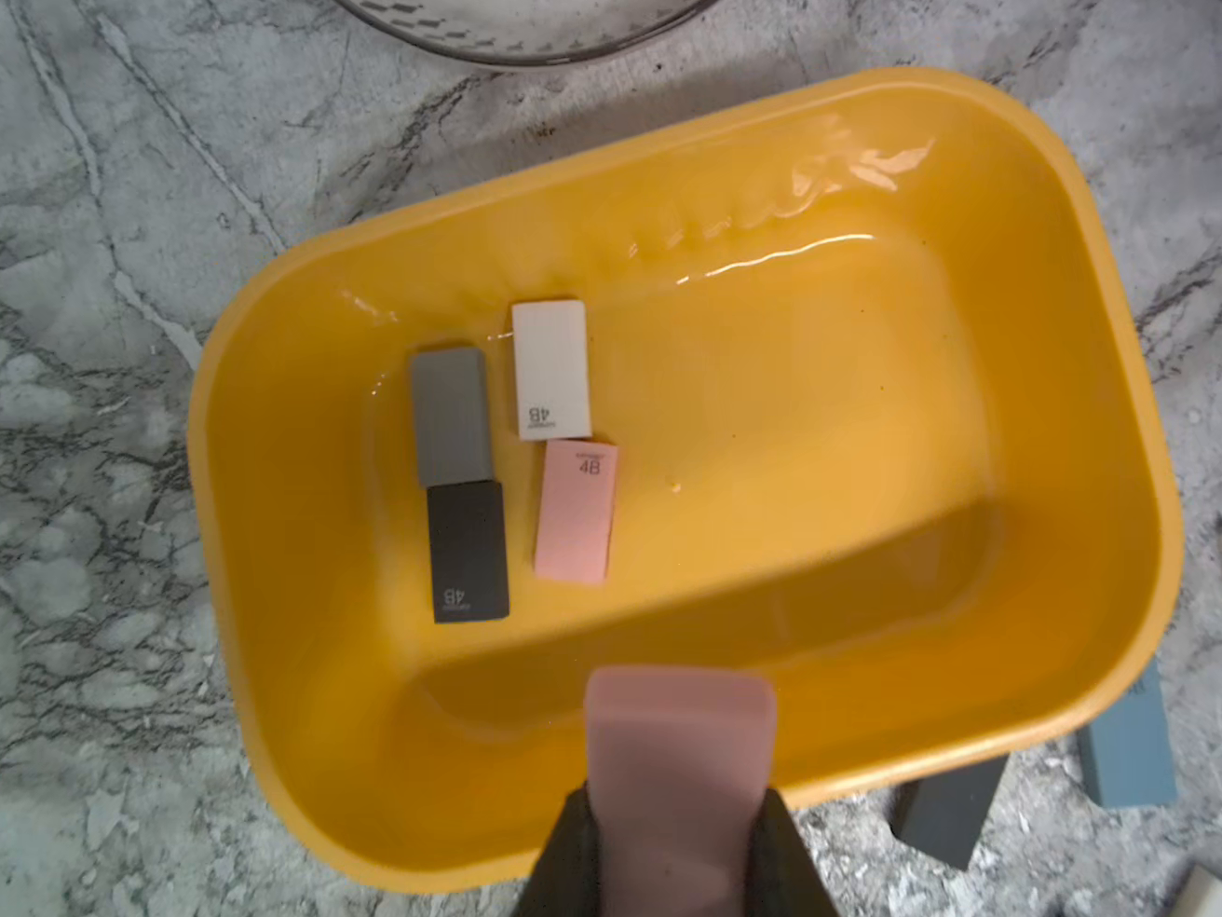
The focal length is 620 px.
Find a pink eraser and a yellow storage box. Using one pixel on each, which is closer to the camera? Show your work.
Pink eraser: at (677, 767), depth ≈ 8.0 cm
Yellow storage box: at (1124, 357), depth ≈ 15.1 cm
Compare the depths: 8.0 < 15.1
Answer: pink eraser
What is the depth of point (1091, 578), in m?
0.169
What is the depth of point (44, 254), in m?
0.239
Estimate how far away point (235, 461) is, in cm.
17.0
